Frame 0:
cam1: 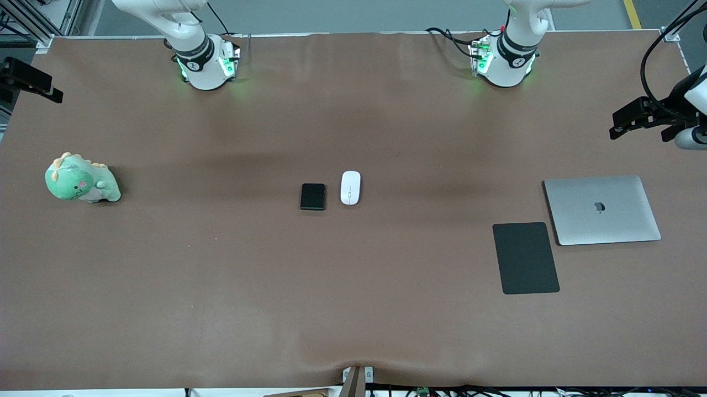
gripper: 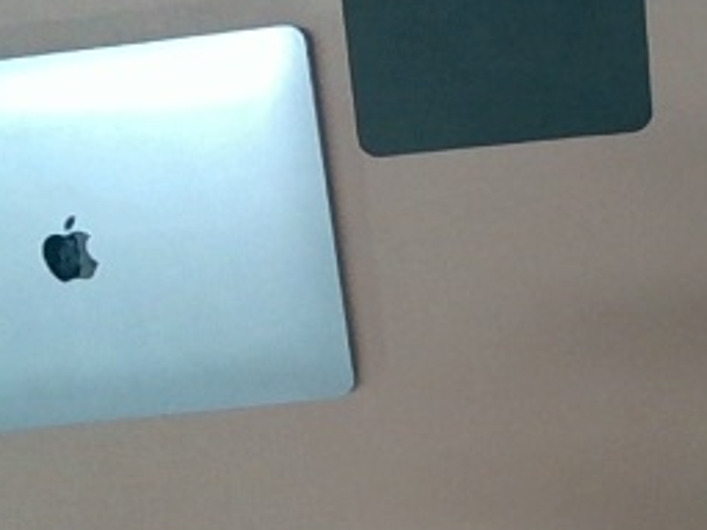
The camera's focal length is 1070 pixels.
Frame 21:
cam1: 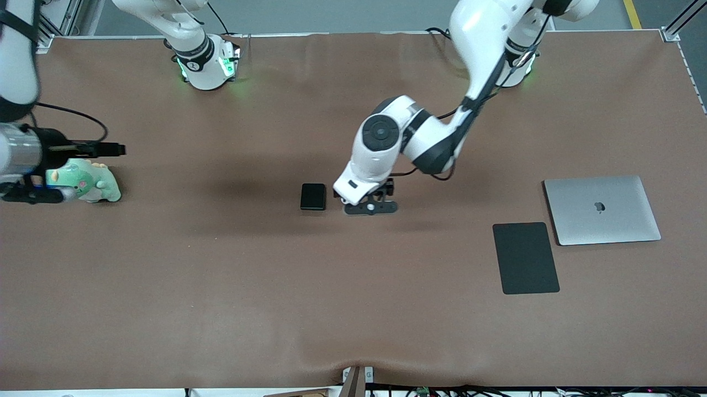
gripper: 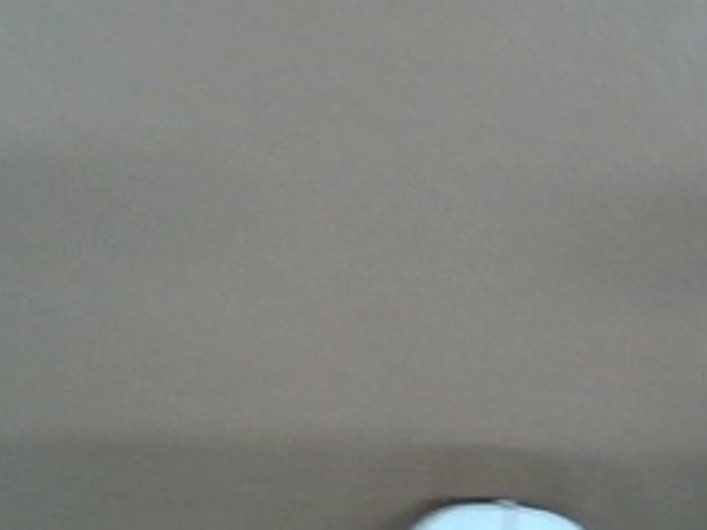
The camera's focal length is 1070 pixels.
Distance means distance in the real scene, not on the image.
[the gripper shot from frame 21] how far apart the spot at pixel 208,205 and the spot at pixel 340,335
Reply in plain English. The 3D distance between the spot at pixel 208,205 and the spot at pixel 340,335 comes to 1.8 inches.
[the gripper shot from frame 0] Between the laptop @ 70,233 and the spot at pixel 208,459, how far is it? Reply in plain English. The real-world distance between the spot at pixel 208,459 and the laptop @ 70,233 is approximately 6.1 inches.
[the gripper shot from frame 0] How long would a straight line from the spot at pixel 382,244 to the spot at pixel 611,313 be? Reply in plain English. The distance separating the spot at pixel 382,244 and the spot at pixel 611,313 is roughly 5.4 inches.
